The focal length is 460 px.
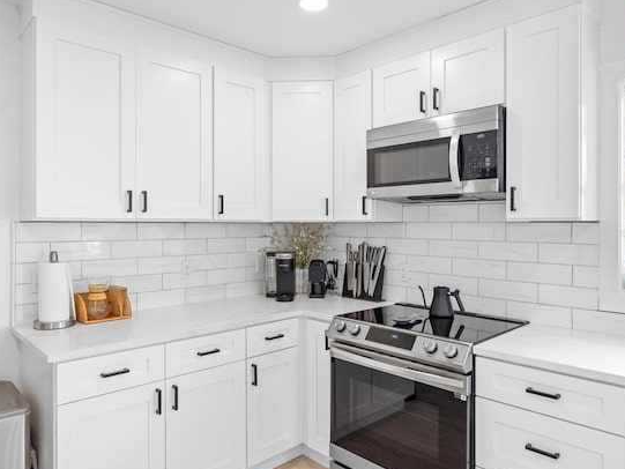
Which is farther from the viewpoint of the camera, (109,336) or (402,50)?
(402,50)

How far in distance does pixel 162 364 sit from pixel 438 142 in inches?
68.8

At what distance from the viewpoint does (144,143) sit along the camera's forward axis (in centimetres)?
241

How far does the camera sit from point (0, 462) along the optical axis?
5.84 ft

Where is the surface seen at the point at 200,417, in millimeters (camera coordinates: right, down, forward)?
(-560, 913, 2295)

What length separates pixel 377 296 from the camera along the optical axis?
9.99 ft

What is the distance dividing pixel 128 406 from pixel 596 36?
2.68 meters

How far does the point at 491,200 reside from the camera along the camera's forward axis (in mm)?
2565

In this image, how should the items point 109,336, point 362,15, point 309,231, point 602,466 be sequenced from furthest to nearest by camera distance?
1. point 309,231
2. point 362,15
3. point 109,336
4. point 602,466

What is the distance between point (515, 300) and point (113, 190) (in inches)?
85.3

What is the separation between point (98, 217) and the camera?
88.2 inches

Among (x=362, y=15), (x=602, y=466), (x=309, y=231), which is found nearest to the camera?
(x=602, y=466)

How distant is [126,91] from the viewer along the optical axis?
2333mm

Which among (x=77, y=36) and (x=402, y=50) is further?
(x=402, y=50)

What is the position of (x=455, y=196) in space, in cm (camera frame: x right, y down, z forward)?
(77, -20, 253)

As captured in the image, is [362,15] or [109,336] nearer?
[109,336]

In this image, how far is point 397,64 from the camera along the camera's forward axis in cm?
267

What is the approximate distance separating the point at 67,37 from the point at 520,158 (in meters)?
2.19

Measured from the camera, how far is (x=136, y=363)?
2039 millimetres

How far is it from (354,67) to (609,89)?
1.37 metres

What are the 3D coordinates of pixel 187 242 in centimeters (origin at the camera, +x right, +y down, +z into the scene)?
(-80, 5, 293)

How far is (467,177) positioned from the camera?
2305mm

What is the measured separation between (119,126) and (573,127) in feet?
6.97
